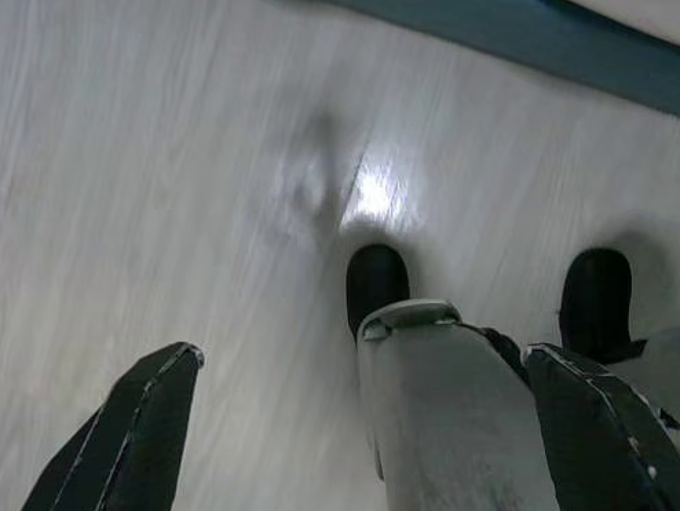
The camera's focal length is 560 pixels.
Estimate how far the pale floor @ (x=86, y=179) lies from point (x=383, y=116) in the physical scene. Tell me briefly. Just about 336 millimetres.
What depth does the camera see the pale floor @ (x=86, y=179) at? Tell me briefly. Maybe 615 millimetres.
Point (x=526, y=194) to point (x=281, y=183), how far? Tell me briefly. Just about 265 millimetres.
How far is point (x=618, y=267) away from point (x=234, y=88)? Tell me briefly. Best guess: 443 millimetres.
At what distance from the camera does point (x=526, y=194) appear? Answer in a sentence. It's about 604 millimetres away.
How far into the scene is point (x=618, y=267), counting from the camera? Tell me briefly. About 573 millimetres from the camera.
please estimate depth for point (x=383, y=116)
Answer in a sentence. It's about 601 millimetres away.
Quick one: depth of point (x=234, y=88)? Tell me briefly. Roughly 606 millimetres.
